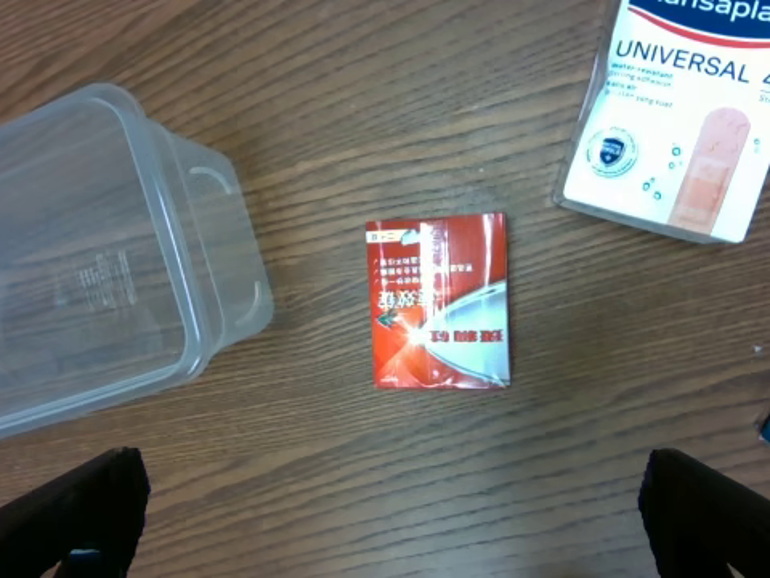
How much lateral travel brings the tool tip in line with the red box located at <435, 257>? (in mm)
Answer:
right 23
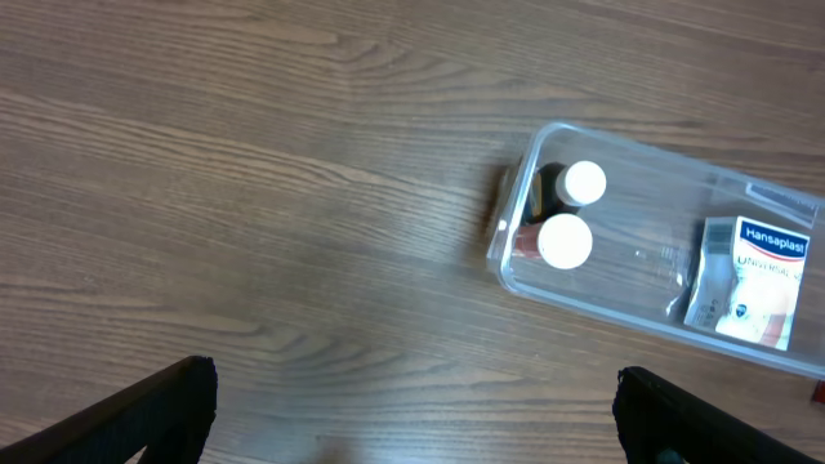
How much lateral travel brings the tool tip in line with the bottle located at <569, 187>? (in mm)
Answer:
right 107
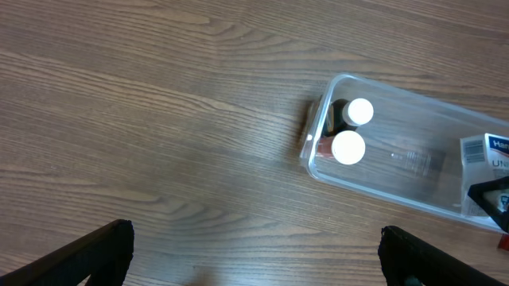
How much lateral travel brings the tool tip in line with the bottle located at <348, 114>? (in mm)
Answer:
right 105
